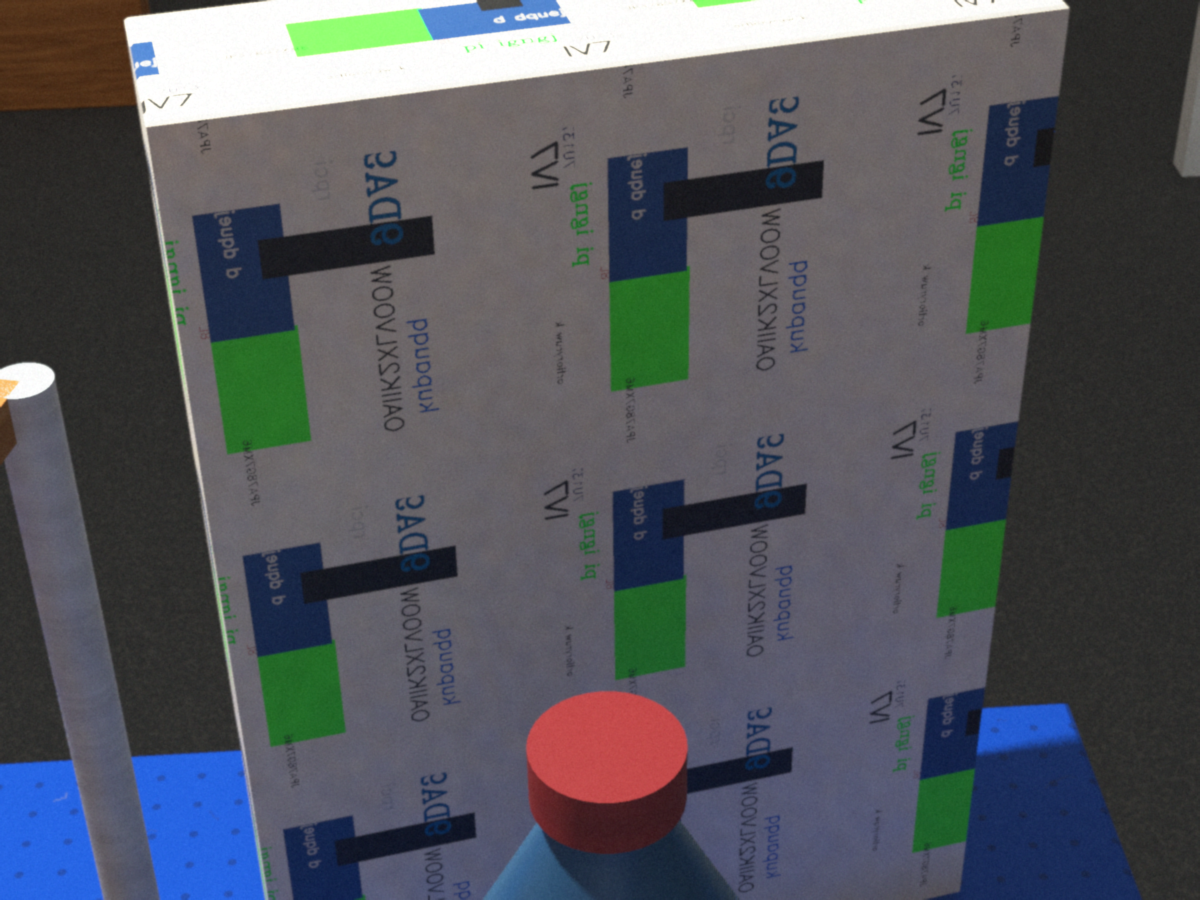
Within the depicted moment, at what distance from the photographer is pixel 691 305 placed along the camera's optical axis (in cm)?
46.8

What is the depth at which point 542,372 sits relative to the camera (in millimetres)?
468

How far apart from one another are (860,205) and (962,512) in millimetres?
101

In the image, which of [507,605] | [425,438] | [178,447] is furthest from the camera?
[178,447]

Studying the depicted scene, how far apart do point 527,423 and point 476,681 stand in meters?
0.078

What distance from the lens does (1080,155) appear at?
8.463 ft

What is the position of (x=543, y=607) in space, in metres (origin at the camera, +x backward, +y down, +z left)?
(-0.507, 0.040, 0.014)

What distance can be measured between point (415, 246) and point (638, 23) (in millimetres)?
70

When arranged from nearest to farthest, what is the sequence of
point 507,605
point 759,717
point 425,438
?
point 425,438 → point 507,605 → point 759,717

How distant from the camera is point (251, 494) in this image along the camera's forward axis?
46.5 cm

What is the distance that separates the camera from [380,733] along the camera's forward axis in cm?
51.6

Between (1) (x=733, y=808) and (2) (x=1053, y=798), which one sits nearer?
(1) (x=733, y=808)

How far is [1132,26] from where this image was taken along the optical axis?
9.545 feet

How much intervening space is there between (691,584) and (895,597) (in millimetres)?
60

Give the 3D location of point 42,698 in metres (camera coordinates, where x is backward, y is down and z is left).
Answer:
(-1.763, 0.217, 0.486)

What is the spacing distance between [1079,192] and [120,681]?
1.348 m

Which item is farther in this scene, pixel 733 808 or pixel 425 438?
pixel 733 808

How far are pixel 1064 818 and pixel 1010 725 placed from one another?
4.4 centimetres

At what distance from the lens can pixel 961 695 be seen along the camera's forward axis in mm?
566

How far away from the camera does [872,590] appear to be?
0.534 metres

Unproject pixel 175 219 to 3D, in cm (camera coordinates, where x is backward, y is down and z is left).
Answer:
(-42.2, -4.8, 8.9)

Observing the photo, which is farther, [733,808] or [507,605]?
[733,808]

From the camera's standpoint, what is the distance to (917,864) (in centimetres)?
60.1
